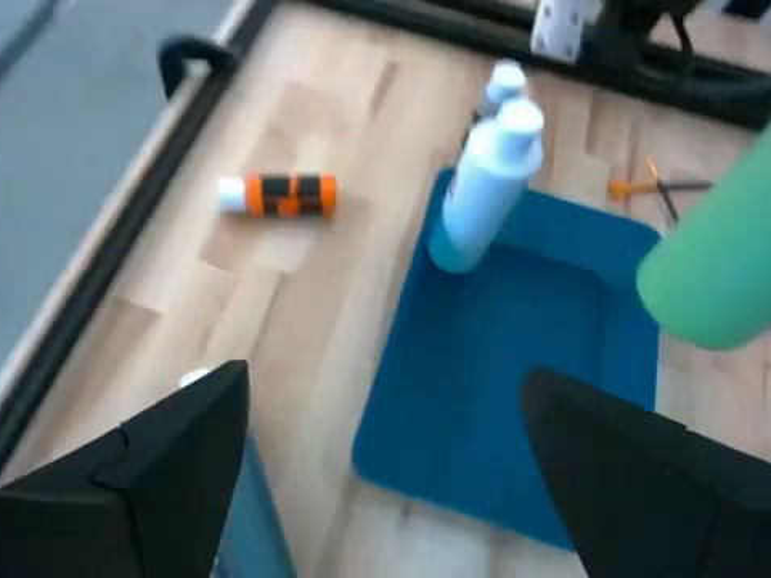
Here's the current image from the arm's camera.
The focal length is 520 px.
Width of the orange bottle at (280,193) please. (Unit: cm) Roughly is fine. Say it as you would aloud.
Four centimetres
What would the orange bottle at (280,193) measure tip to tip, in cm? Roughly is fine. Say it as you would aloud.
Ten centimetres
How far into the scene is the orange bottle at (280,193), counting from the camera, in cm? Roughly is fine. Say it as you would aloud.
Forty-four centimetres
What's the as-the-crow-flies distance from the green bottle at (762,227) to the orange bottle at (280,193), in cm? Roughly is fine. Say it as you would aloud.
Thirty-five centimetres
